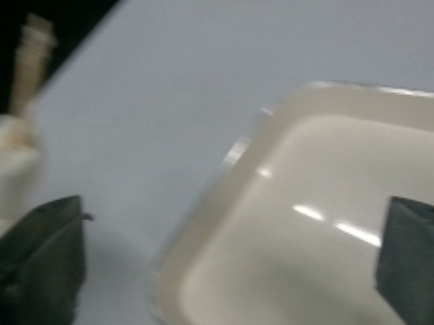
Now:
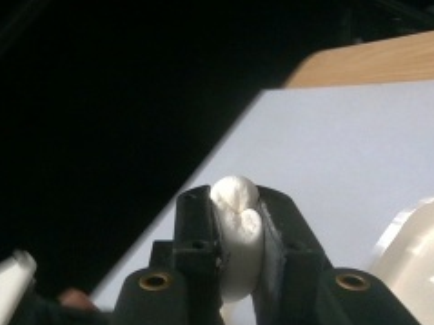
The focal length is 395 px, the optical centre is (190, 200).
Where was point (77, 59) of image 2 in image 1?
out of view
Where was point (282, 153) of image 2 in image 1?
[154, 54]
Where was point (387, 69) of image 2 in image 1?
out of view
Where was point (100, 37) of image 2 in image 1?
out of view
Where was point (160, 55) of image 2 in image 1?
out of view
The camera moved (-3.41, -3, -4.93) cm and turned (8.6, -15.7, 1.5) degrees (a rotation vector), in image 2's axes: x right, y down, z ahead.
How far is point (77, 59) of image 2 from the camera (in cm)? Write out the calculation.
In image 1: out of view, so can't triangulate
Depth ~ 101.2 cm
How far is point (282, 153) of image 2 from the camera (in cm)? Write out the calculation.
In image 1: (154, 54)
Lens distortion: small
Corrected for the turn = (154, 54) rotated by (-8.6, 15.7, -1.5) degrees = (260, 117)
Parallax in y = 117 - 153 = -36 px
Pixels from centre = 117 - 200 = -83 px
Depth = (focal length * move down - pixels from centre * move ahead) / parallax = (395 * (-3) - (-83) * (-4.93)) / (-36) = (-1185 - 409.19) / (-36) = -1594.19 / (-36) = 44.3 cm
